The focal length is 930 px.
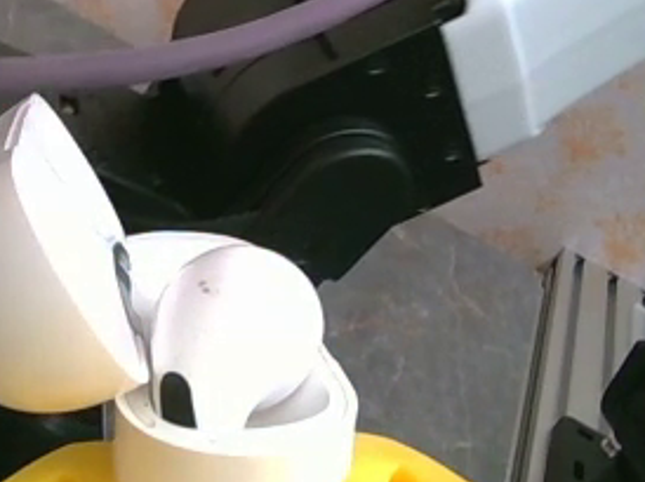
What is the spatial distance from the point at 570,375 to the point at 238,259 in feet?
1.970

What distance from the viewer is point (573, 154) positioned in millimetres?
752

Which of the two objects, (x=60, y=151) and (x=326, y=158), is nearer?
(x=60, y=151)

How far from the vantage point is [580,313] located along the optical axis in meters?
0.722

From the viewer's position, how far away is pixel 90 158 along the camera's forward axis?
217 millimetres

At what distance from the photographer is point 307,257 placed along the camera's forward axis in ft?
0.746

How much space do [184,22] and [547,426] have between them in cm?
43.2

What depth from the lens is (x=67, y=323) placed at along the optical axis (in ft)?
0.278

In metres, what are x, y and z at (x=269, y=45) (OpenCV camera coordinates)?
(-0.012, -0.044, 0.204)

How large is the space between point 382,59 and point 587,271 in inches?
23.77

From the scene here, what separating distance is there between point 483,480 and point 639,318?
0.258m

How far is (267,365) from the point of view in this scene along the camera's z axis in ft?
0.279

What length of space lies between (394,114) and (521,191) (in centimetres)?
57.5

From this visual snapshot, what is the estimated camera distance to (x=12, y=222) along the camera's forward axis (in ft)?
0.287

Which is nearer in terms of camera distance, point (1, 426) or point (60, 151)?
point (60, 151)

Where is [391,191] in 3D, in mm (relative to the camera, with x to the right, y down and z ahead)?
(16, -12, 222)

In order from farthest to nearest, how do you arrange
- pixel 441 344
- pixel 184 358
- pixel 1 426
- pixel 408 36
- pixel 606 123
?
1. pixel 606 123
2. pixel 441 344
3. pixel 1 426
4. pixel 408 36
5. pixel 184 358

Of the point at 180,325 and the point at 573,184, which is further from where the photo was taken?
the point at 573,184

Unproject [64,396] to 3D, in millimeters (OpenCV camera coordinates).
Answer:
(-25, 15, 88)

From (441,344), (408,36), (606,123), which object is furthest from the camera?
(606,123)

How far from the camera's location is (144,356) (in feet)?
0.282

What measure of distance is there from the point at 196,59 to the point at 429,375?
42.7 centimetres

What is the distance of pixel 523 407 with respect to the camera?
614 millimetres
